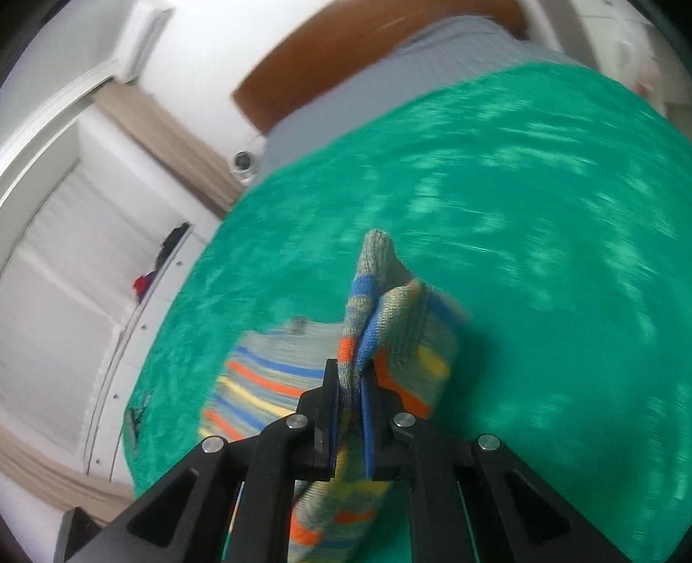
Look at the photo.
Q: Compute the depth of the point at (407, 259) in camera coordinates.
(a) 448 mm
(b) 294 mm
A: b
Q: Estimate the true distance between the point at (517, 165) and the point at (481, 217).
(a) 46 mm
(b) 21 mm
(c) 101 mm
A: c
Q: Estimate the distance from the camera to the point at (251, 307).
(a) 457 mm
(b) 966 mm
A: a
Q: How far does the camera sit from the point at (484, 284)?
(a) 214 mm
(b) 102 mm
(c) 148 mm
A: a
